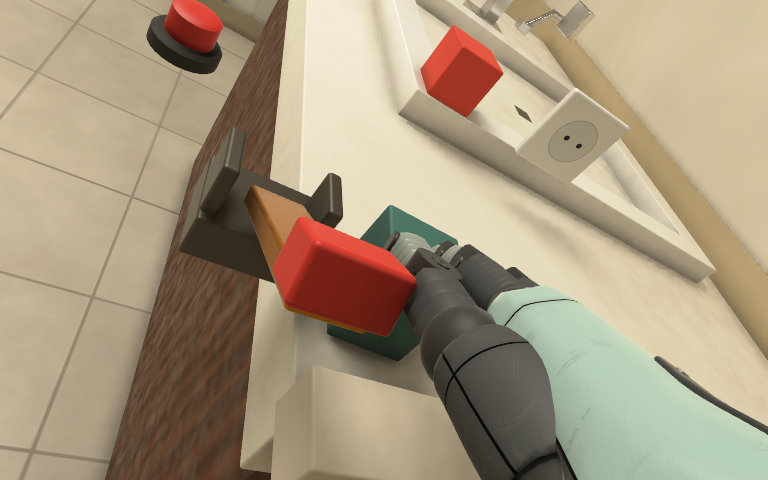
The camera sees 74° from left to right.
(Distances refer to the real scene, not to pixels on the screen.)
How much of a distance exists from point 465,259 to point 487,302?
0.035 meters

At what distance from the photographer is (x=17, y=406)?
3.098ft

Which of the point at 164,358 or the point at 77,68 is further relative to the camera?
the point at 77,68

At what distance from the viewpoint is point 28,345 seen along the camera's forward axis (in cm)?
102.0

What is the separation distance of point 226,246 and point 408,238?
109mm

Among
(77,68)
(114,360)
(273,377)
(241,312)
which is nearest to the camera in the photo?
(273,377)

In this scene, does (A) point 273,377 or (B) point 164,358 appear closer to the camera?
(A) point 273,377

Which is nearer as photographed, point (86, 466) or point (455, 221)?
point (455, 221)

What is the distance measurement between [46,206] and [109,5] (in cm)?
106.1

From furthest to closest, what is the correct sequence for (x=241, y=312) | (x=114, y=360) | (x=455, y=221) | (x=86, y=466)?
(x=114, y=360)
(x=86, y=466)
(x=241, y=312)
(x=455, y=221)

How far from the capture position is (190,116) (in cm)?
177.4

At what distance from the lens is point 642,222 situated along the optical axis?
2.322 ft

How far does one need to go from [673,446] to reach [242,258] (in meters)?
0.211

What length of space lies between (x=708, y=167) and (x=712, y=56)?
252 mm

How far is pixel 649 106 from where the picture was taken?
3.670ft

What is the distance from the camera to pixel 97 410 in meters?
1.018

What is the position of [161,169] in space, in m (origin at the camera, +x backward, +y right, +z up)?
(-1.534, -0.665, 0.211)

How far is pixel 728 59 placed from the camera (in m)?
0.999

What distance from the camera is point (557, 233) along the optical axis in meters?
0.592

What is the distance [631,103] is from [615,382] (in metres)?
1.238

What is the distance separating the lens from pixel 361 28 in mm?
649

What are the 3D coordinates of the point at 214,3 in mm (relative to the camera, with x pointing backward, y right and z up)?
(-2254, -744, 1038)

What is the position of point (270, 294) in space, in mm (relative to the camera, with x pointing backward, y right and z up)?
(-330, -73, -35)
